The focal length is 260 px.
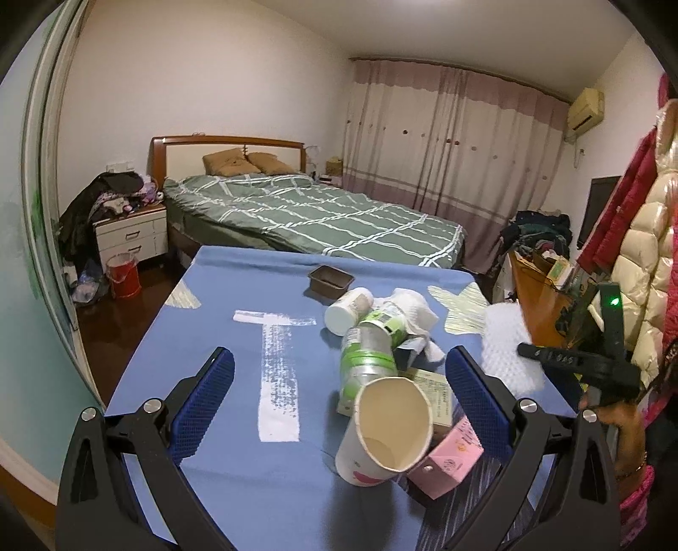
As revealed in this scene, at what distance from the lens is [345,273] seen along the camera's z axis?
47.6 cm

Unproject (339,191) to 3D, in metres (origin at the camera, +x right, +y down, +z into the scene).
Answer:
(0.032, -0.873, 2.486)

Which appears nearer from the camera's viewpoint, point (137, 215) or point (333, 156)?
point (137, 215)

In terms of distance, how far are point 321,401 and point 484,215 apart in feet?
10.063

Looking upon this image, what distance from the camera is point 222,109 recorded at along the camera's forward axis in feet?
6.220

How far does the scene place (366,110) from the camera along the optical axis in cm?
296.8

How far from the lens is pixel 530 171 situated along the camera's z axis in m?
2.182

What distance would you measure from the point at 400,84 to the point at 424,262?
290.4 centimetres

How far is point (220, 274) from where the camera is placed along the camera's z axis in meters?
0.431

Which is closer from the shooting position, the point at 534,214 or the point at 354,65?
the point at 534,214

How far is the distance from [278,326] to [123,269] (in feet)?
5.132

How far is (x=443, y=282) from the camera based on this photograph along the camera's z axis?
555 mm

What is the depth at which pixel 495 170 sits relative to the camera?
2.396m

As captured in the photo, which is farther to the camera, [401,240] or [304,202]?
[304,202]

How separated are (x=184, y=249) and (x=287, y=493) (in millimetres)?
1753

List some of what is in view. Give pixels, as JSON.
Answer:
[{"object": "paper cup", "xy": [388, 428]}]

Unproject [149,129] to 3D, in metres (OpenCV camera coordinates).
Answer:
(-1.509, -1.212, 1.434)

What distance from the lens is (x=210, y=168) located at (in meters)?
1.934
